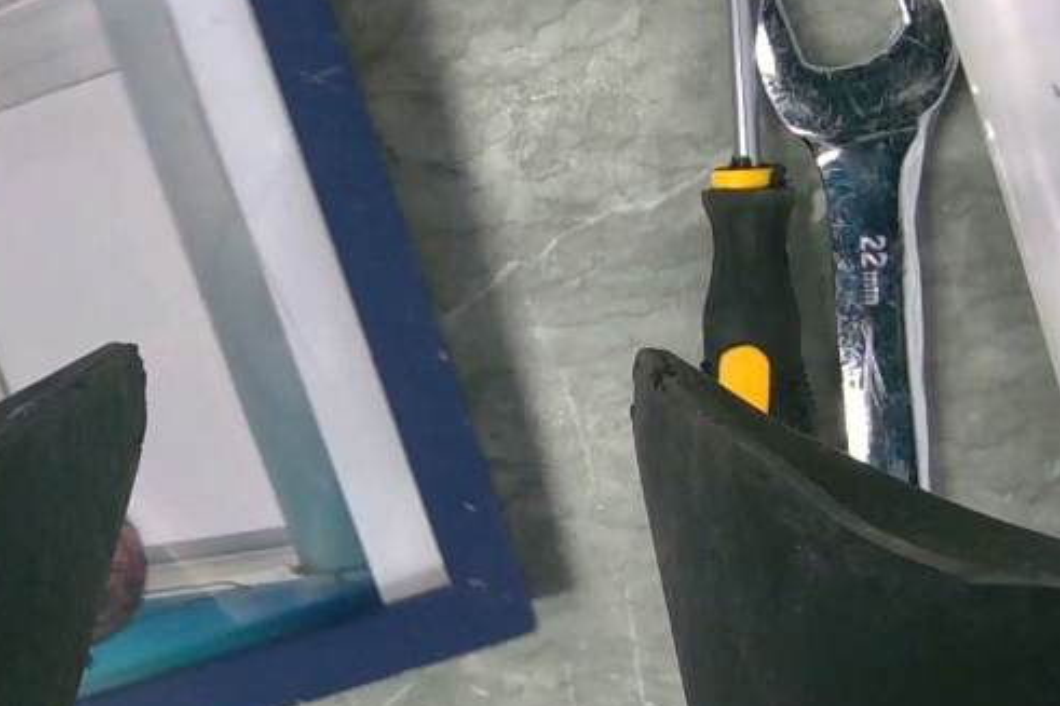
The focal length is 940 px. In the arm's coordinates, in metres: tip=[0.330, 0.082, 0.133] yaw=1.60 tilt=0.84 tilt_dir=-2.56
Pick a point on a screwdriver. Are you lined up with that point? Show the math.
Screwdriver: at (750, 307)
Spot straight below the gripper: (631, 244)
Error right in the picture ≈ 0.036 m
Error up in the picture ≈ -0.009 m
Picture right, in the arm's axes = (cos(yaw), sin(yaw)) = (cos(1.60), sin(1.60)) = (-0.029, 1.000)
Picture up, in the arm's axes = (-sin(yaw), cos(yaw)) = (-1.000, -0.029)
Move = error right · picture right + error up · picture up = 0.036 · (-0.029, 1.000) + (-0.009) · (-1.000, -0.029) = (0.008, 0.036) m
Target = tip + move = (0.330, 0.082) + (0.008, 0.036) = (0.338, 0.118) m
Length of the move = √(0.008² + 0.036²) = 0.037 m
Lined up (within 0.02 m)? 0.037 ≥ 0.02, so no
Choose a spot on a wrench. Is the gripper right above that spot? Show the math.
Wrench: at (858, 111)
Spot straight below the gripper: (631, 244)
Error right in the picture ≈ 0.054 m
Error up in the picture ≈ 0.036 m
Picture right, in the arm's axes = (cos(yaw), sin(yaw)) = (cos(1.60), sin(1.60)) = (-0.029, 1.000)
Picture up, in the arm's axes = (-sin(yaw), cos(yaw)) = (-1.000, -0.029)
Move = error right · picture right + error up · picture up = 0.054 · (-0.029, 1.000) + 0.036 · (-1.000, -0.029) = (-0.038, 0.053) m
Target = tip + move = (0.330, 0.082) + (-0.038, 0.053) = (0.292, 0.135) m
Length of the move = √((-0.038)² + 0.053²) = 0.065 m
Lined up (within 0.02 m)? 0.065 ≥ 0.02, so no
